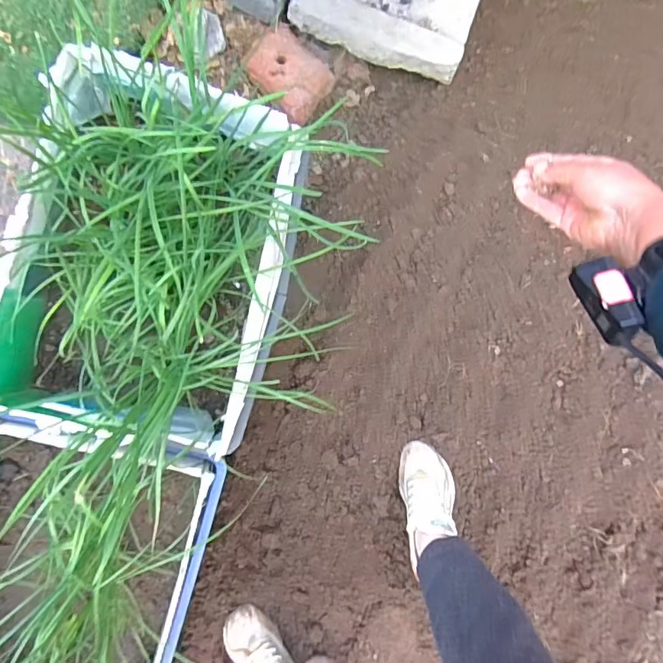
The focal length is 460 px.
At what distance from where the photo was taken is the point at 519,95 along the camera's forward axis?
3.120 ft

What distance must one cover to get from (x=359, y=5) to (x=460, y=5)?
19.3 centimetres

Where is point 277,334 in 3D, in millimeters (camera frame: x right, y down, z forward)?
(-78, 5, 667)

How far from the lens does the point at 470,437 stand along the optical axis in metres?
0.963

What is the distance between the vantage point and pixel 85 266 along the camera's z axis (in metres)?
0.578

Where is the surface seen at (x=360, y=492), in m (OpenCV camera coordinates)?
(0.060, 0.326, 0.935)

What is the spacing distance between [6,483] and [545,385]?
98.6cm

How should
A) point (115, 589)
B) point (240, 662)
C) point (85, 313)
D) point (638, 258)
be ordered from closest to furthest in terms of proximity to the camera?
point (638, 258) → point (85, 313) → point (115, 589) → point (240, 662)

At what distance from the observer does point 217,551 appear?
879 millimetres

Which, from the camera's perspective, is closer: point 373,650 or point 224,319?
point 224,319

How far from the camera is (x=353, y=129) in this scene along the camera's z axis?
37.03 inches

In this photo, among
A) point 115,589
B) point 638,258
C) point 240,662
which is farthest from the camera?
point 240,662

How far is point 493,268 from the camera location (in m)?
0.953

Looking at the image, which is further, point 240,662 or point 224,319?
point 240,662

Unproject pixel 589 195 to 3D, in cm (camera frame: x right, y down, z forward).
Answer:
(23.3, -12.3, 41.6)

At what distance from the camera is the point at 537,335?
3.141 feet

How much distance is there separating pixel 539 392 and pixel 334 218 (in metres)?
0.557

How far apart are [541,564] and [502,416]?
0.318 meters

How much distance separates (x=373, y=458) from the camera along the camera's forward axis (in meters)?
0.923

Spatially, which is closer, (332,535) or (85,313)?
(85,313)

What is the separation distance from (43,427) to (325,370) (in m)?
0.472

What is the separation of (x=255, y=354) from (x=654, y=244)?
1.564 ft

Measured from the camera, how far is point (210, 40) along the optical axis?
87.3 centimetres
